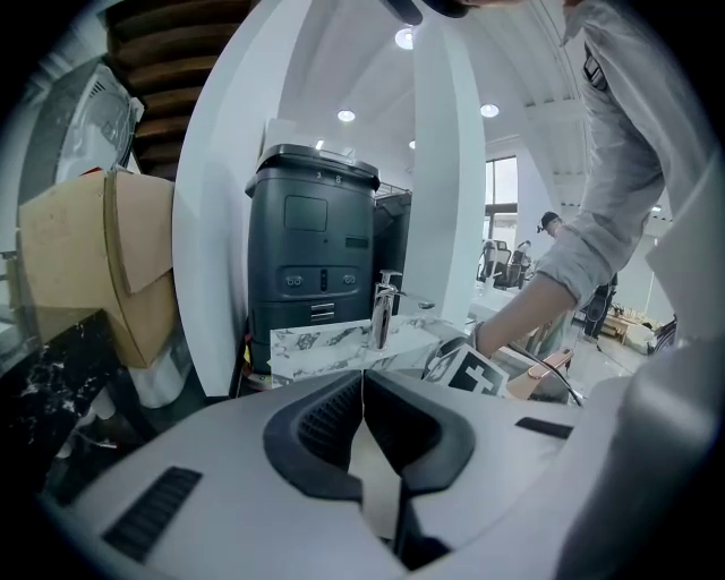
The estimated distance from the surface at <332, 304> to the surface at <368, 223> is 39.9 centimetres.
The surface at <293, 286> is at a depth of 62.8 centimetres.
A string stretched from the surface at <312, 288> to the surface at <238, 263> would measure 60.6 centimetres.
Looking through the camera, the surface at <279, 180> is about 52.4 centimetres away.
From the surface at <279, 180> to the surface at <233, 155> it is 40.7 centimetres.
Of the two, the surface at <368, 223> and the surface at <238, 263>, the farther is the surface at <238, 263>.
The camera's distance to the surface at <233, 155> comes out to 58.5 centimetres.
